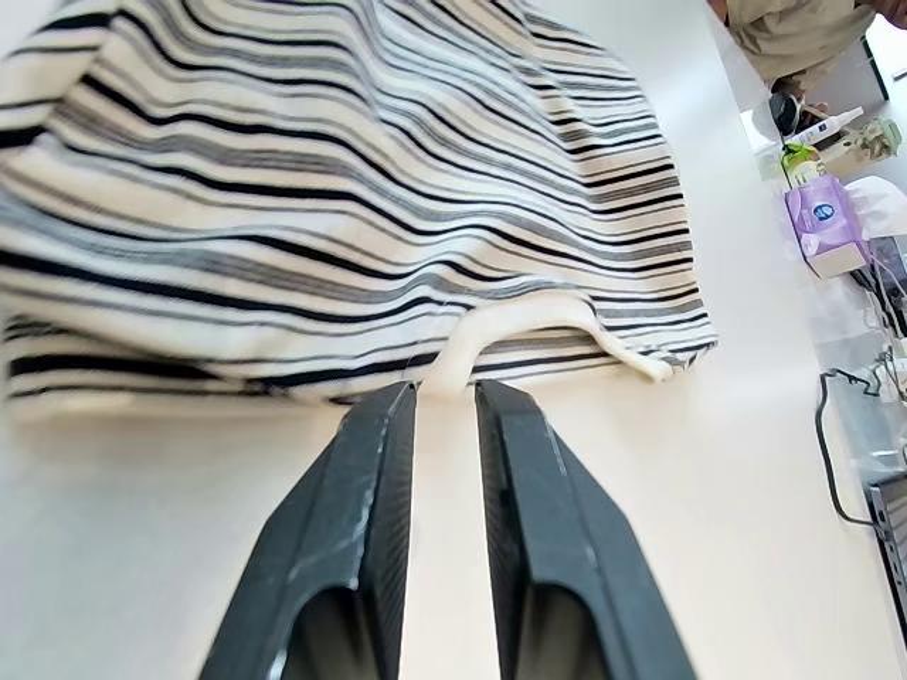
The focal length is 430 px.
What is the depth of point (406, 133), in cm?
17.7
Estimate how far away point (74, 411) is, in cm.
10.1
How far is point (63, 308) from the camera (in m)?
0.098
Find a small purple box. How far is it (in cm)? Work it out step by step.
Position in the image: (822, 228)
Endpoints: (810, 179), (842, 274)
Apparent size = sqrt((842 - 810)^2 + (274 - 179)^2) = 100 px
True size: about 14.9 cm
Distance from the camera = focal length * true size / apparent size = 430 * 14.9 / 100 = 64.1 cm
